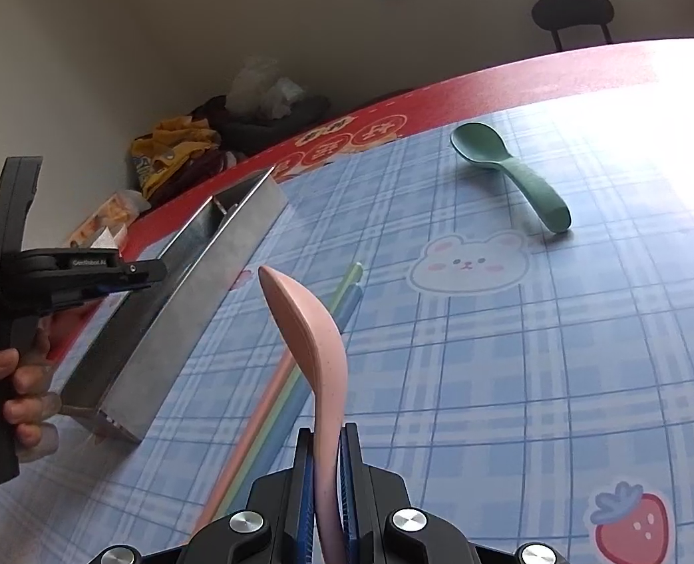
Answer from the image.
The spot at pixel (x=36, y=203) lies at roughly 31 inches from the camera.
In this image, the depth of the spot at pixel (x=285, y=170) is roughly 20 inches.
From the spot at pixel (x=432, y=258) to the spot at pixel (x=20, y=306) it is 9 inches.
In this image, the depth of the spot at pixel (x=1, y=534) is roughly 9 inches.
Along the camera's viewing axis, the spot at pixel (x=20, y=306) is 7 inches out.
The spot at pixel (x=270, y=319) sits 10 inches from the camera.
